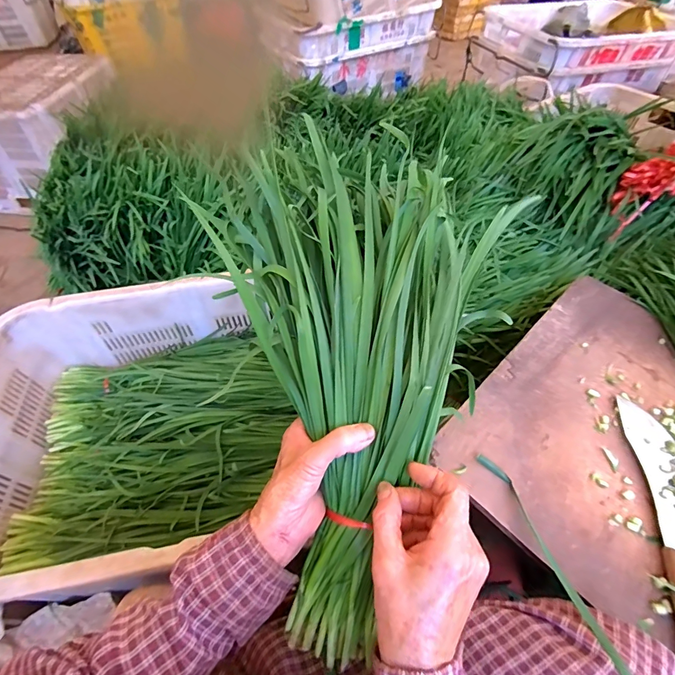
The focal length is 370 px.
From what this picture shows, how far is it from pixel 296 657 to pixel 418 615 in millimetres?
213

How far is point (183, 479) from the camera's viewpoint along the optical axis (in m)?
0.587

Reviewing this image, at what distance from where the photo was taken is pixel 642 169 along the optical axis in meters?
0.639

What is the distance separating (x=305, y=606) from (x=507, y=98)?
4.131ft

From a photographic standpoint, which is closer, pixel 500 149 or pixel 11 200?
pixel 500 149

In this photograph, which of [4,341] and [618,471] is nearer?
[618,471]

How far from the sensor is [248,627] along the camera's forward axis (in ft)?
0.975

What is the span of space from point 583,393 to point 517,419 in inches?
4.05

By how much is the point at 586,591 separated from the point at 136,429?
641mm

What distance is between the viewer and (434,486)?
28.4cm

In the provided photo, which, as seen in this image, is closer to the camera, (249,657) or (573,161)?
(249,657)

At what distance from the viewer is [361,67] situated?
1524 mm

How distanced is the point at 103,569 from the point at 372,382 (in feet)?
1.214

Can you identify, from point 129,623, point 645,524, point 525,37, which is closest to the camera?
point 129,623

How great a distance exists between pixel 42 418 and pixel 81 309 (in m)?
0.217

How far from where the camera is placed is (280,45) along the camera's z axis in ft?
4.601

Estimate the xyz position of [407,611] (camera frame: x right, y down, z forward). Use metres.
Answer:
(0.044, 0.175, 0.237)

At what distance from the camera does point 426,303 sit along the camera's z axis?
1.038 ft

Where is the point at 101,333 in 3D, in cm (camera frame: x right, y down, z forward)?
(-46.5, -0.8, 72.5)

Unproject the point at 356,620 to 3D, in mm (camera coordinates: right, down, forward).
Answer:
(15, 239, 314)

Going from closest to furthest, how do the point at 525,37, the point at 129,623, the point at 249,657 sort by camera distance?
the point at 129,623 < the point at 249,657 < the point at 525,37

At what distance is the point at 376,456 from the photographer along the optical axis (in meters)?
0.307

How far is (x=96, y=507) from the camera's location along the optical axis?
1.796ft
